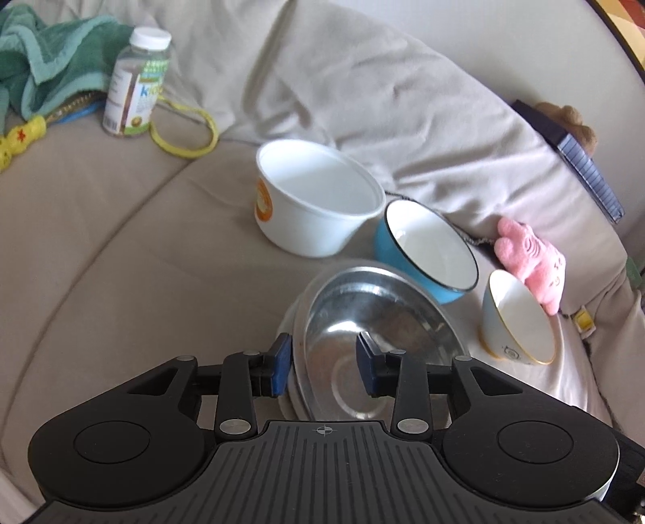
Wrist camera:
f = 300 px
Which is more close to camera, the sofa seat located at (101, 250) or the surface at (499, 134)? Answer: sofa seat located at (101, 250)
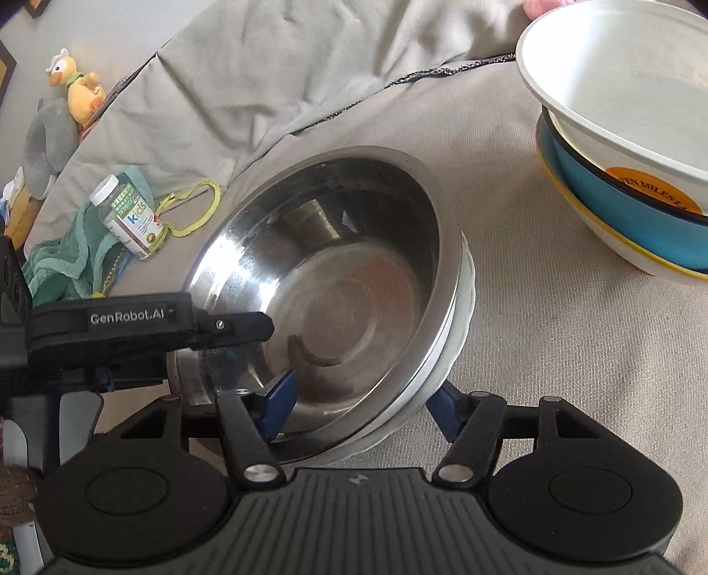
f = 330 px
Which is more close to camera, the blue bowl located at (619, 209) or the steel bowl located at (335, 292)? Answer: blue bowl
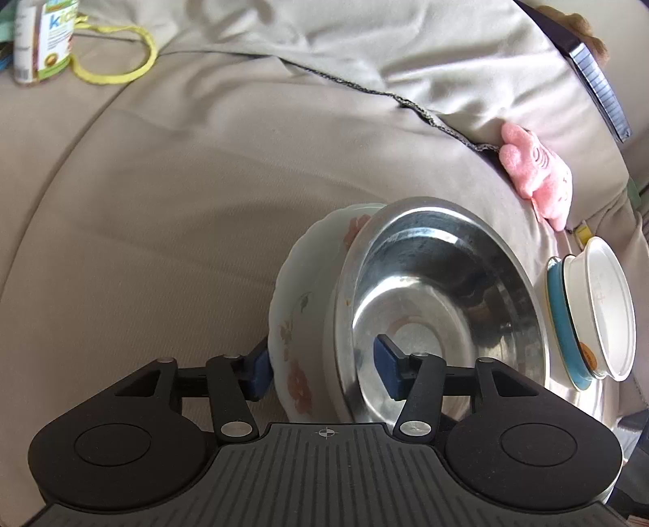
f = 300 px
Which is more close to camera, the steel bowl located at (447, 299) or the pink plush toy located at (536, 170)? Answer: steel bowl
